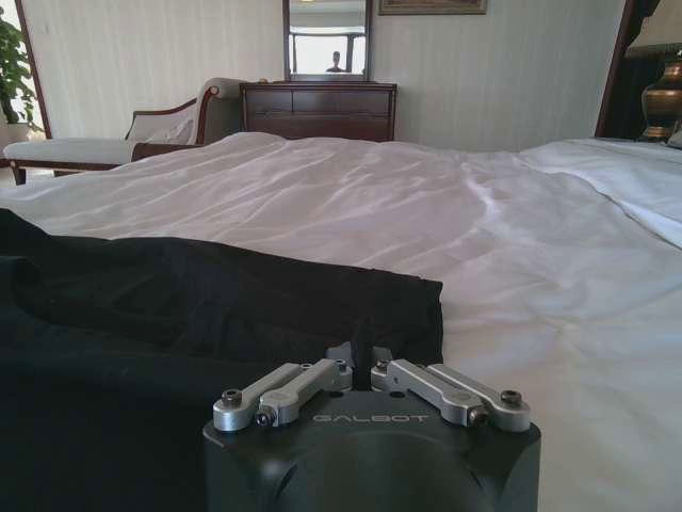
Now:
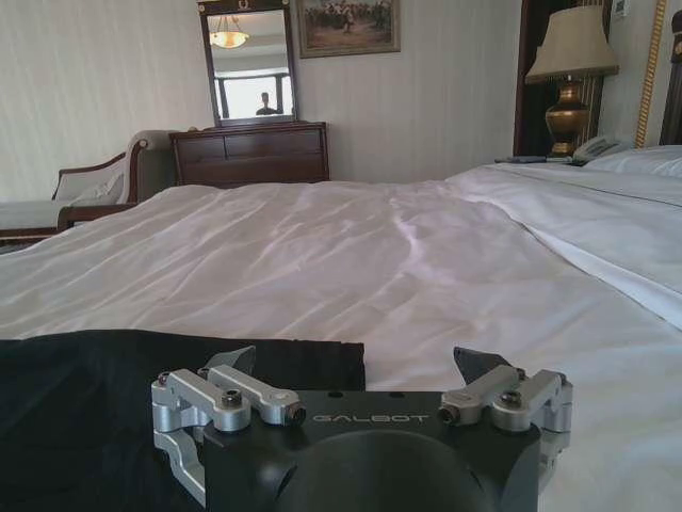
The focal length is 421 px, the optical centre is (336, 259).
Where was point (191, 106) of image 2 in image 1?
[262, 58]
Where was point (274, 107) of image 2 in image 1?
[343, 67]
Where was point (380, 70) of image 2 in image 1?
[461, 34]
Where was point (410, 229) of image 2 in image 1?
[486, 191]
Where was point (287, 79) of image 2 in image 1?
[359, 39]
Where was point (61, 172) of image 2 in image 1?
[135, 113]
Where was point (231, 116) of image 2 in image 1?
[301, 72]
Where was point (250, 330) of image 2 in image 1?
[325, 259]
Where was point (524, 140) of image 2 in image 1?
[610, 121]
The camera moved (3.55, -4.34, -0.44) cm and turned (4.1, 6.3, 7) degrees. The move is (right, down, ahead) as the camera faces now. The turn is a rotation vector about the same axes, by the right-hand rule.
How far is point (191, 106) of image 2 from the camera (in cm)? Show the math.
Match in image 1: (262, 58)
Lens distortion: small
With the camera's turn undone = (262, 58) rotated by (-4.1, -6.3, -7) degrees = (194, 102)
Shift in y = 102 - 106 = -4 px, too small to triangulate
Depth ≈ 345.6 cm
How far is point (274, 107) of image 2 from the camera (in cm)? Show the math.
Match in image 1: (343, 67)
Lens distortion: small
With the camera's turn undone = (343, 67) rotated by (-4.1, -6.3, -7) degrees = (276, 104)
Shift in y = 104 - 107 = -3 px, too small to triangulate
Depth ≈ 343.7 cm
